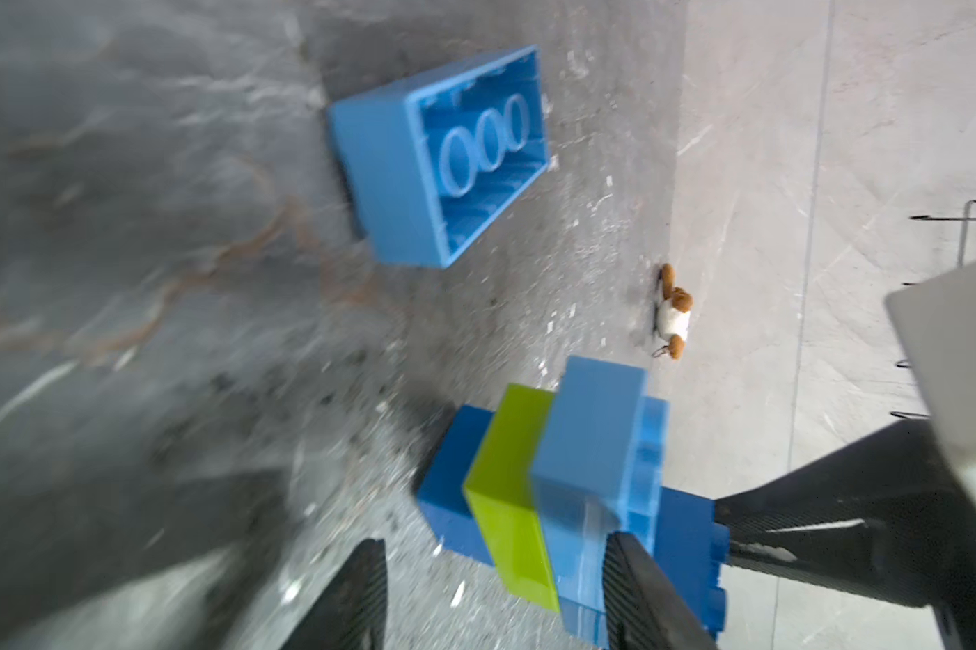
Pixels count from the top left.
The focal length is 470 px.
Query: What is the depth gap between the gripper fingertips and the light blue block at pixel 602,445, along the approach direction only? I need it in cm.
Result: Around 2.1cm
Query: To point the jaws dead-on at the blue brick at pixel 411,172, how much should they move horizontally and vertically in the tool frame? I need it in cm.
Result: Left 1.6cm, up 6.9cm
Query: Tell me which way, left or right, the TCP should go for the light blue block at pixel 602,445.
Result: Right
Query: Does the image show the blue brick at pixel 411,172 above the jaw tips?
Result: Yes
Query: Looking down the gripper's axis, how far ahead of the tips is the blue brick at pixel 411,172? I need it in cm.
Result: Around 2.7cm
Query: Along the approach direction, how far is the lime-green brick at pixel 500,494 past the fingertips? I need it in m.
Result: Around 0.022m
